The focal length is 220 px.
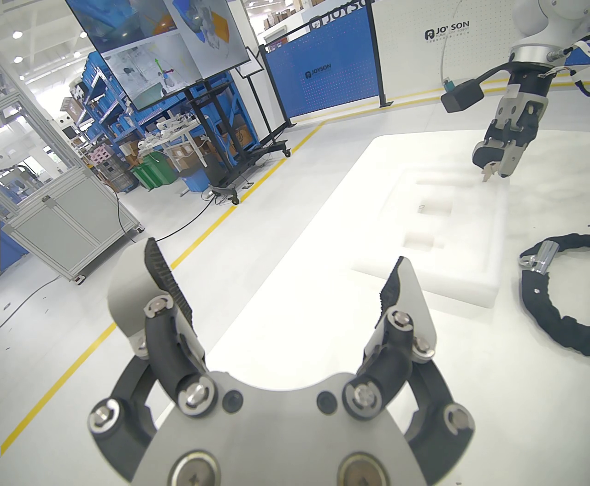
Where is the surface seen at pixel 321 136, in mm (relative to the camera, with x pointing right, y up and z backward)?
(503, 1412, -2794)

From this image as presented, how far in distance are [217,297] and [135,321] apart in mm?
1360

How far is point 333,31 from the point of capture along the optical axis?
2470mm

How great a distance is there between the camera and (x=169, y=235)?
229.0 cm

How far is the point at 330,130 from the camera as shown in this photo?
2.837m

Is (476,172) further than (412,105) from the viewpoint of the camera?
No

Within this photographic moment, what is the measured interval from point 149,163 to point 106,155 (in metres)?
1.280

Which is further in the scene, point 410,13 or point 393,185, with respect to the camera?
point 410,13

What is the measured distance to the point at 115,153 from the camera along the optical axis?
424.4cm

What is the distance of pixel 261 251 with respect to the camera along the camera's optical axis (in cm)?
153.2

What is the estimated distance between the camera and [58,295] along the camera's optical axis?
7.441ft

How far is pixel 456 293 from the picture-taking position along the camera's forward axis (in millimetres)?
299

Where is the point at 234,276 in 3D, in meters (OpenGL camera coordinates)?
(-0.312, -0.192, -1.460)

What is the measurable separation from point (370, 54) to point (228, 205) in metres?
2.427

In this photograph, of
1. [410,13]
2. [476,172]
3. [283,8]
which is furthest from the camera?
[283,8]

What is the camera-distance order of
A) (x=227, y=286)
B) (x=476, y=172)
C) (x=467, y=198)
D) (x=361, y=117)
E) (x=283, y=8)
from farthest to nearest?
(x=283, y=8)
(x=361, y=117)
(x=227, y=286)
(x=476, y=172)
(x=467, y=198)

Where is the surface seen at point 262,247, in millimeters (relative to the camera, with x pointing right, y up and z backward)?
(-143, -4, -1571)

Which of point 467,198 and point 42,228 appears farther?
point 42,228

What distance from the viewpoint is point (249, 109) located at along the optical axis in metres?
3.060

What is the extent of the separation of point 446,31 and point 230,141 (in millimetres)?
2603

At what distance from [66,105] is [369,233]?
610.5 cm

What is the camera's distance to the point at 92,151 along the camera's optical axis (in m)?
4.021

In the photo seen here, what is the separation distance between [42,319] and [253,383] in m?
2.983
